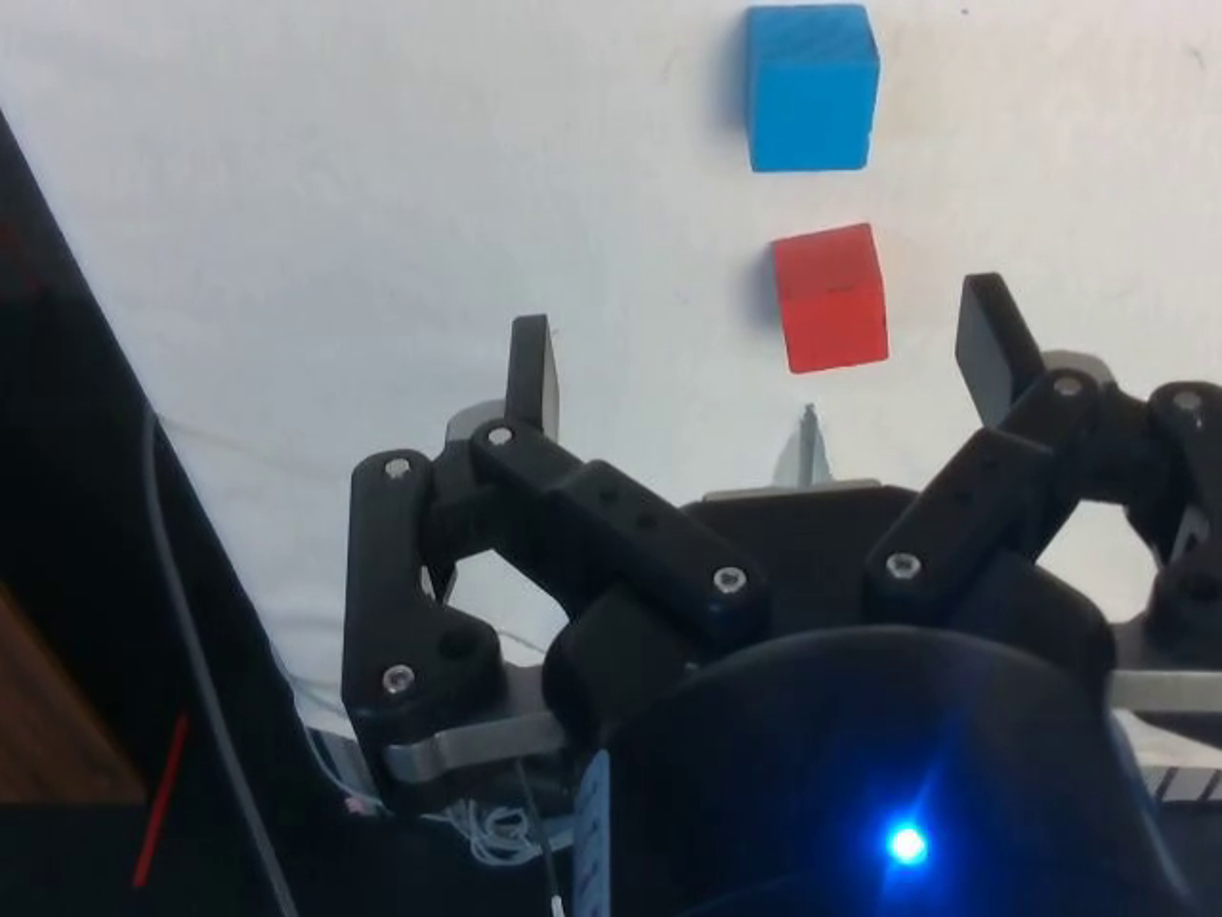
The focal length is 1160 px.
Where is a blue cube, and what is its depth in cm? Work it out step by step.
Position in the image: (812, 86)
Edges: (743, 90), (877, 87)
Apparent size = sqrt((877 - 743)^2 + (90 - 87)^2) = 134 px
Physical size: about 5.4 cm
Distance from the camera = focal length * physical size / apparent size = 1160 * 5.4 / 134 = 46.7 cm
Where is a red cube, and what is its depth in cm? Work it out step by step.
Position in the image: (831, 298)
Edges: (822, 232), (841, 366)
Apparent size = sqrt((841 - 822)^2 + (366 - 232)^2) = 135 px
Physical size: about 6.7 cm
Distance from the camera = focal length * physical size / apparent size = 1160 * 6.7 / 135 = 57.6 cm
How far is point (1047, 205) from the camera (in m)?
0.567
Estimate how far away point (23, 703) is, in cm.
100.2
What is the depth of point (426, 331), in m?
0.631
